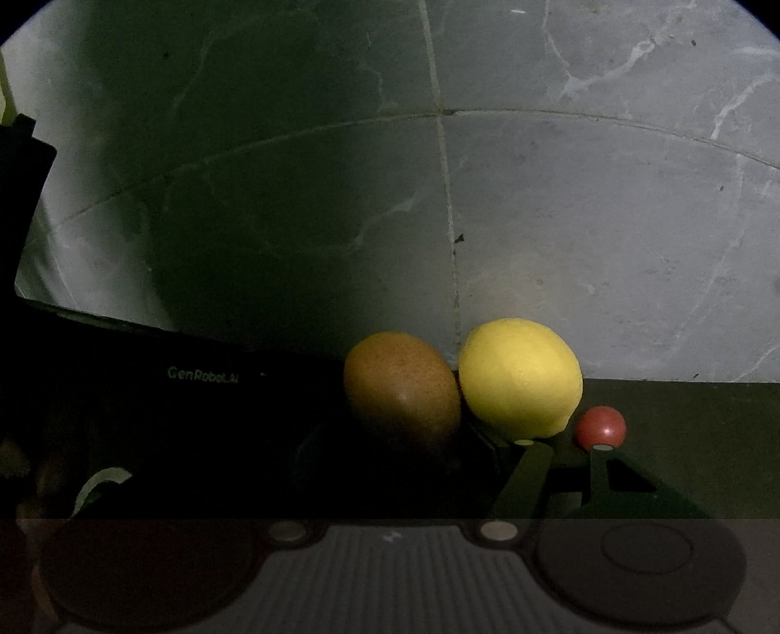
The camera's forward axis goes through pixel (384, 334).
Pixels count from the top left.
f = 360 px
[request] Where in 3D space is the brown kiwi, relative to the camera? Use the camera axes x right, y down, z forward and give the answer in mm.
[reply] (4, 20, 153)
[request] Measured from the camera, what are the coordinates of the yellow lemon along x right, y down, z forward? Please use mm.
[reply] (54, 18, 145)
